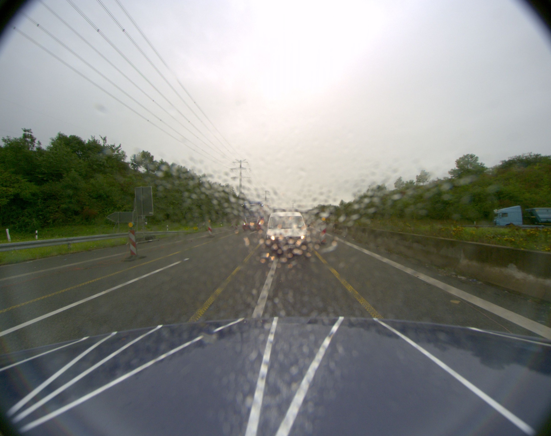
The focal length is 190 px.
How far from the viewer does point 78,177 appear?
24912mm

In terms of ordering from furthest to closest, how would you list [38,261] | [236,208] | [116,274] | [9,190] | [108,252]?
[236,208], [9,190], [108,252], [38,261], [116,274]

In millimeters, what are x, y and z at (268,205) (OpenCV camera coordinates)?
(-1332, -2346, 31659)

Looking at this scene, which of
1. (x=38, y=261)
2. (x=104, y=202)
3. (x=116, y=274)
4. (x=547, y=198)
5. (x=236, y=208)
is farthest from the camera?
(x=236, y=208)

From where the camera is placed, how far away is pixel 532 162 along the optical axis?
56.9 metres

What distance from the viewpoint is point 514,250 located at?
369 centimetres

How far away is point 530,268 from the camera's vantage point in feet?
11.2

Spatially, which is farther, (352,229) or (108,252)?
(352,229)

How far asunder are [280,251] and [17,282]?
7753mm

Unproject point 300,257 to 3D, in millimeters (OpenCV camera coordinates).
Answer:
(986, 1526, 8004)

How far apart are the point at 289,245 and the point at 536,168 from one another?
73.9 metres

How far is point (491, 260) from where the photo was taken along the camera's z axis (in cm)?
406

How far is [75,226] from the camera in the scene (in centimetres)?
2444

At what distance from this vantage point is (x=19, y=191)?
21417mm

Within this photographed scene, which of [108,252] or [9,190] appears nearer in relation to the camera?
[108,252]

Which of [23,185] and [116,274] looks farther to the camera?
[23,185]

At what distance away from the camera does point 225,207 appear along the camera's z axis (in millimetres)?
55022

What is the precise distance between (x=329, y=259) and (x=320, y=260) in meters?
0.40

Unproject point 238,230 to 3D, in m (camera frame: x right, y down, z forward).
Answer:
(-5.26, 1.39, 26.79)

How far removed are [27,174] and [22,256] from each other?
89.6 ft

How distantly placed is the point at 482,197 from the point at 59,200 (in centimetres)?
7409

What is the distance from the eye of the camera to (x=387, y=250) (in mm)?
8143

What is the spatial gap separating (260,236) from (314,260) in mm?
9885
